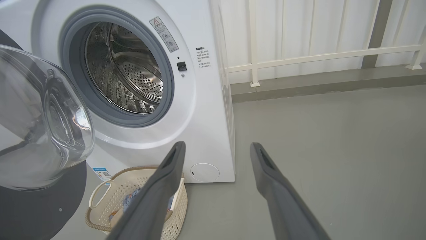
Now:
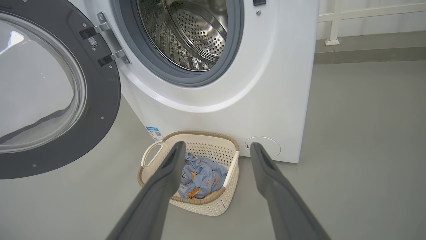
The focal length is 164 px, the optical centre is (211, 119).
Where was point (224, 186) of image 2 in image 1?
[171, 210]
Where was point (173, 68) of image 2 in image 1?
[120, 111]
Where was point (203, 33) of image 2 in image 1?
[148, 80]
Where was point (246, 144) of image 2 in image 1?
[191, 171]
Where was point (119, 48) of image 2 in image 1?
[68, 96]
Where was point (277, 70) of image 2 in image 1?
[202, 111]
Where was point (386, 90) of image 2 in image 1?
[293, 117]
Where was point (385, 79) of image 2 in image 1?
[292, 109]
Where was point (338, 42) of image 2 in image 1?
[258, 84]
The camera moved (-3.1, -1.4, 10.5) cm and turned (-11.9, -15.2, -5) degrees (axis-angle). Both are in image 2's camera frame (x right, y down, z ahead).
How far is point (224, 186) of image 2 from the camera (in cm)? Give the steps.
In image 1: (171, 210)
Lens distortion: small
Without the rotation = (171, 210) rotated by (11.9, 15.2, 5) degrees = (211, 166)
Shift in y = 166 − 186 = -20 px
Pixels from centre = 166 − 119 = 47 px
Depth = (focal length × move down − pixels from centre × move ahead) / shift = (164 × (-1.4) − 47 × 10.5) / (-20) = (-229.6 − 493.5) / (-20) = -723.1 / (-20) = 36.2 cm
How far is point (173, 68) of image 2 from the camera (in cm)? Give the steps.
In image 1: (120, 111)
Lens distortion: small
Without the rotation = (120, 111) rotated by (11.9, 15.2, 5) degrees = (171, 73)
Shift in y = 73 − 68 = 5 px, too small to triangulate
Depth by eye ≈ 48.2 cm
